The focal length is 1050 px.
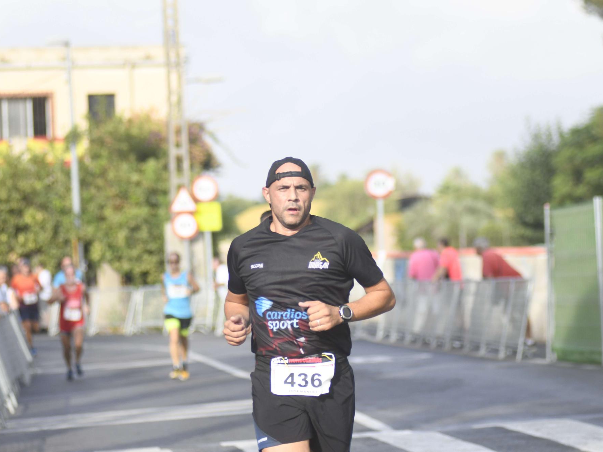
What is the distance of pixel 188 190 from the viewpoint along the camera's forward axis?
2815 cm

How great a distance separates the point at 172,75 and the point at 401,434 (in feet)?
87.6

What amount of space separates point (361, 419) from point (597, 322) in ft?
18.2

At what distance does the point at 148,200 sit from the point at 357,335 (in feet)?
46.3

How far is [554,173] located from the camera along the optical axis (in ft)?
234

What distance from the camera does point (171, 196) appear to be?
94.3ft

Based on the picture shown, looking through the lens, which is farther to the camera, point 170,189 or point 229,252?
point 170,189

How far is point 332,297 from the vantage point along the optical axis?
506 centimetres

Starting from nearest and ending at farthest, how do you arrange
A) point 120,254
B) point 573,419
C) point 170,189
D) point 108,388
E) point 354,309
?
1. point 354,309
2. point 573,419
3. point 108,388
4. point 170,189
5. point 120,254

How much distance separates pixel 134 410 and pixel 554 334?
22.4 feet

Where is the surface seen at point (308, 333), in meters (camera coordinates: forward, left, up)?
(4.97, -0.03, -0.51)

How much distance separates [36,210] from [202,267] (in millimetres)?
8504

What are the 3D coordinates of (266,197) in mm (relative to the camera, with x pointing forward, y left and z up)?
(5221, 175, 142)

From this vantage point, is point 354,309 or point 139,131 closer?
point 354,309

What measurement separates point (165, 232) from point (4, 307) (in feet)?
48.4

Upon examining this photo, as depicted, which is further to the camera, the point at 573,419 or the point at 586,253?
the point at 586,253

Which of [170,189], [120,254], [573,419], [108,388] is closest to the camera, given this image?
[573,419]

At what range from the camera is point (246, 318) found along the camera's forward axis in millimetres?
5134

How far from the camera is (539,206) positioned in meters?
72.2

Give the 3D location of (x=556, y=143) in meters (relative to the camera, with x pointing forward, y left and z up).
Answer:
(72.72, -17.72, 5.75)

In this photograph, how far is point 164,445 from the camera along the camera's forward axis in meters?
8.93

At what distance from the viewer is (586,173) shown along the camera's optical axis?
54384 millimetres

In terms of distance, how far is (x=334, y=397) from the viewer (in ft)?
16.3
